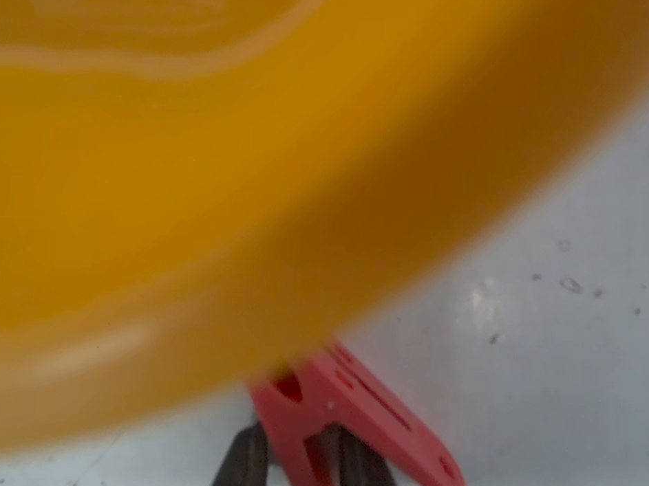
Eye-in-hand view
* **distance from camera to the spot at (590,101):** 0.077 m
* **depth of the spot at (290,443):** 0.091 m
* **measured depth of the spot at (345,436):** 0.091 m
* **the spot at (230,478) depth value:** 0.082 m
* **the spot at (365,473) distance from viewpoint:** 0.085 m
